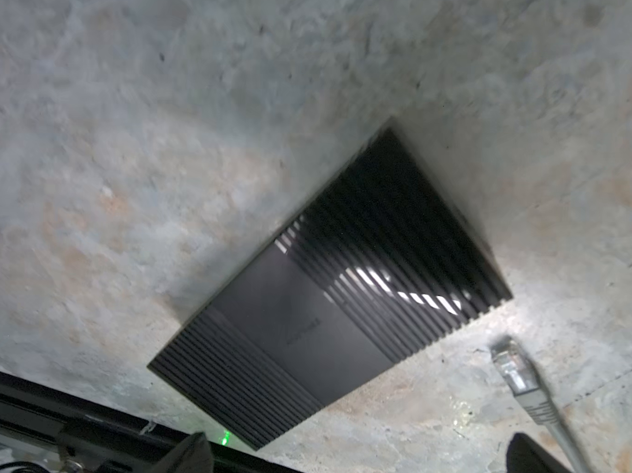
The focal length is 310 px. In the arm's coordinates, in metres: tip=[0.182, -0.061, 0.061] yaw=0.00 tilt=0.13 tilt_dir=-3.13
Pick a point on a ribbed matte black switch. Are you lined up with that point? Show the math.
Ribbed matte black switch: pixel (328, 282)
Going straight down, the gripper lands at: (365, 360)
Offset right in the image ≈ -0.014 m
Offset up in the image ≈ 0.034 m
Image right, in the arm's axes = (cos(yaw), sin(yaw)) = (cos(0.00), sin(0.00)) = (1.000, 0.000)
Image up, in the arm's axes = (-sin(yaw), cos(yaw)) = (0.000, 1.000)
Move = offset right · image right + offset up · image up = -0.014 · (1.000, 0.000) + 0.034 · (0.000, 1.000) = (-0.014, 0.034) m
New position = tip + move = (0.182, -0.061) + (-0.014, 0.034) = (0.168, -0.027) m
Distance to move = √((-0.014)² + 0.034²) = 0.037 m
Lined up (within 0.02 m)? 0.037 ≥ 0.02, so no
